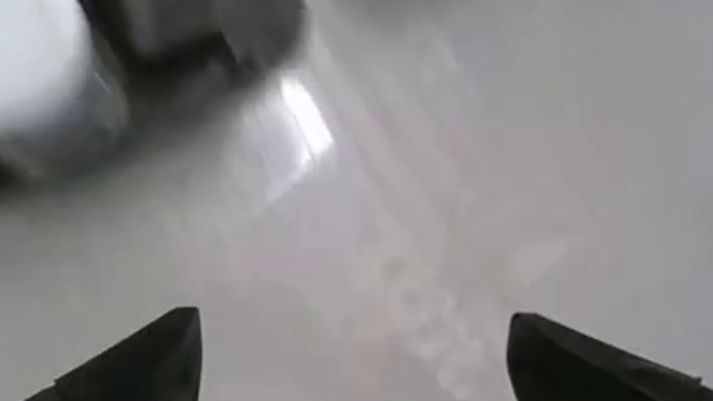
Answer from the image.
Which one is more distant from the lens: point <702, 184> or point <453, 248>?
point <702, 184>
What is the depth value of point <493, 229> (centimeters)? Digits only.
30
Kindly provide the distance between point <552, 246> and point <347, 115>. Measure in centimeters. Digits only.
12
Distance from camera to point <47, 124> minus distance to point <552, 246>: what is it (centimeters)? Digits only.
-16
